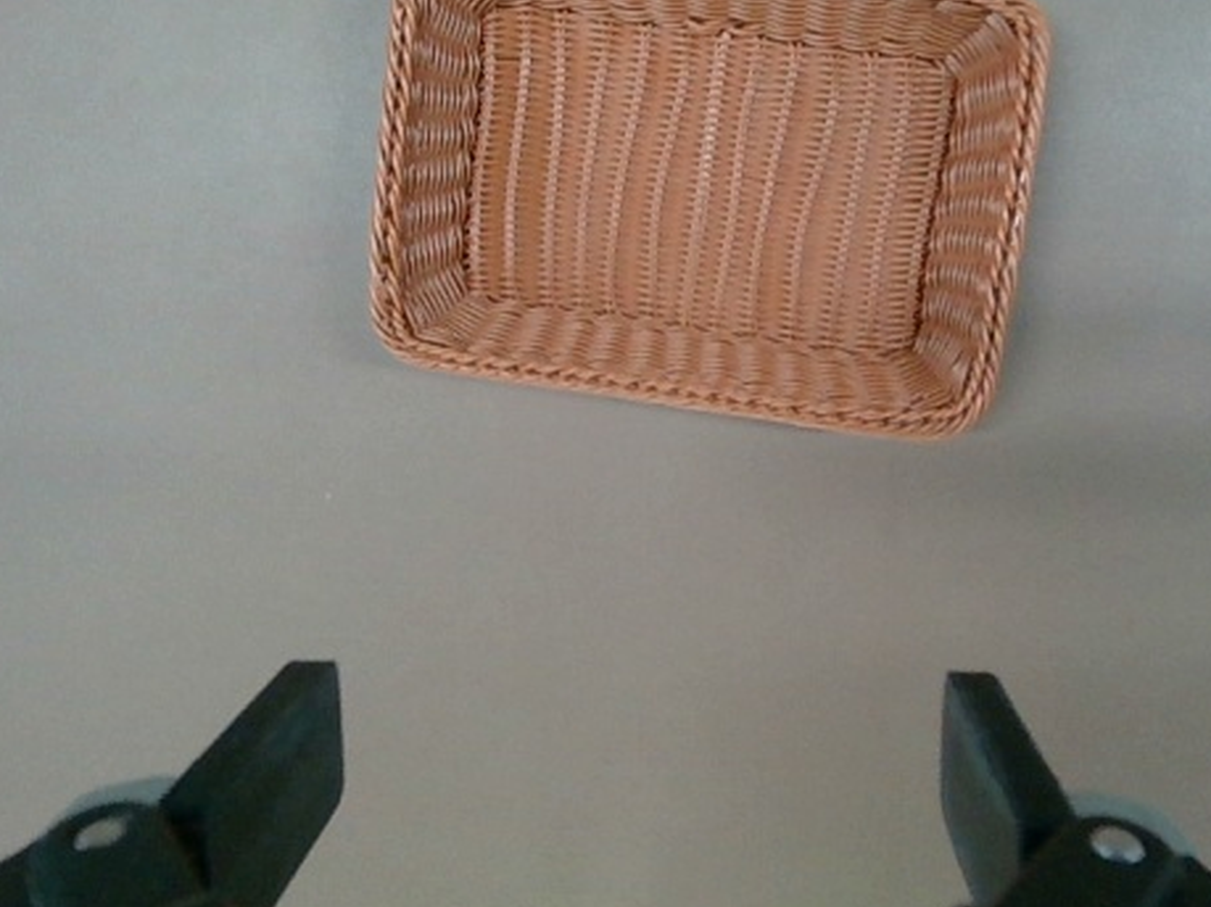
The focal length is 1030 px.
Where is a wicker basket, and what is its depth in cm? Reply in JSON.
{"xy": [703, 172], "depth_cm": 60.1}
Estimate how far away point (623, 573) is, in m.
0.64
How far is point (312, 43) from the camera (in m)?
0.60
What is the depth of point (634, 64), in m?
0.59
